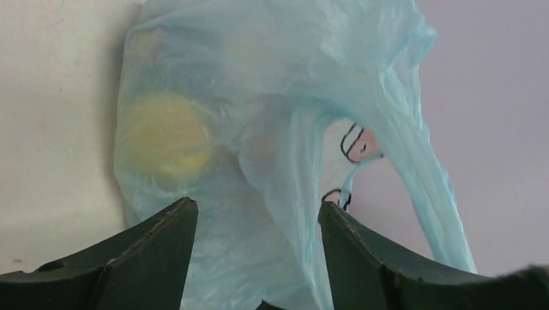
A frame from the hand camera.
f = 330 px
Estimate how far from the lens pixel (229, 120) is. (in cm) Digits only. Answer: 24.8
Straight-line distance, the yellow fruit @ (165, 138) to the bag @ (252, 74) (cm)? Digits only. Answer: 8.6
Does the yellow fruit @ (165, 138) or pixel (345, 36) sit farther from the camera? Answer: yellow fruit @ (165, 138)
Next, the distance between pixel (374, 264) and pixel (223, 179). (in cm) Digits only. Answer: 20.6
What's the z-distance of the bag @ (252, 74) from the camera (cm)? Digits only. Answer: 23.1
